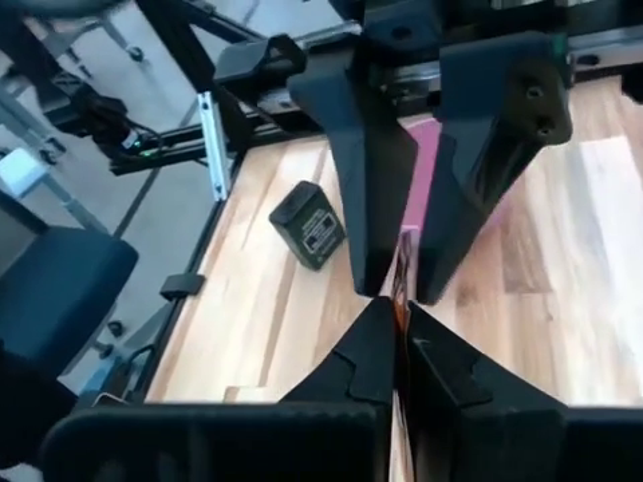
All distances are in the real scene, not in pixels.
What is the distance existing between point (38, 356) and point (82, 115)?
2.217 feet

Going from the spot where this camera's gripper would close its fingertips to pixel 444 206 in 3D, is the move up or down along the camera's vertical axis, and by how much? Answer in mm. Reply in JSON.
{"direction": "up", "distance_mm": 30}

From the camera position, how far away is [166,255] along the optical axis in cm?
203.0

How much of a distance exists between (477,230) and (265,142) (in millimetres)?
581

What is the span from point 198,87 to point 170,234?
1602 millimetres

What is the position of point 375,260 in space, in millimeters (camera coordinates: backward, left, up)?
(-147, -19, -7)

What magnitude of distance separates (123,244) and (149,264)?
83.5 centimetres

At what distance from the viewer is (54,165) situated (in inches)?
126.47

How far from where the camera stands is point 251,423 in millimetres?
35

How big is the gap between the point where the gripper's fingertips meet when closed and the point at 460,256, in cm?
4.2

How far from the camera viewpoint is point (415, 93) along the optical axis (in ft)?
0.533

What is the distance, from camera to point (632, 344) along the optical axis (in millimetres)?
309

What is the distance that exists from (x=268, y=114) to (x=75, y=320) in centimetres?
112.7

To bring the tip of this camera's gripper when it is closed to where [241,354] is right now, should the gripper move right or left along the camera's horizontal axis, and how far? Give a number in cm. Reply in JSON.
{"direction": "left", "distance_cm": 10.0}

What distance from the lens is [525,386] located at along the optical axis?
61 mm

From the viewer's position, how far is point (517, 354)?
0.340 m

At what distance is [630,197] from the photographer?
0.383 m

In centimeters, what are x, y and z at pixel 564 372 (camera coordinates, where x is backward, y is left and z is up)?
(-31.7, -18.6, -10.1)

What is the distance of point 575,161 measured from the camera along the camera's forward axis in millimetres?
433

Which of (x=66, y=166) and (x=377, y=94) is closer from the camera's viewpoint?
(x=377, y=94)

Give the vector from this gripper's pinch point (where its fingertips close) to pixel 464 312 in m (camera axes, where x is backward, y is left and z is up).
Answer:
(-0.274, -0.109, -0.045)

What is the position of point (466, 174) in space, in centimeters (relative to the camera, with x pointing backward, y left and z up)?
(-12.6, -4.3, 2.0)

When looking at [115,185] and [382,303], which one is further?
[115,185]

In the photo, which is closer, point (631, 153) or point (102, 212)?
point (631, 153)

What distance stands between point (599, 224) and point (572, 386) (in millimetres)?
158

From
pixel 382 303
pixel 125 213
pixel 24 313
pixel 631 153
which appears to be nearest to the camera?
pixel 382 303

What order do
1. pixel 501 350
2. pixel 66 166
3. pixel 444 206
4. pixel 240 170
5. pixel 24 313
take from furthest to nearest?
pixel 66 166 → pixel 24 313 → pixel 240 170 → pixel 501 350 → pixel 444 206
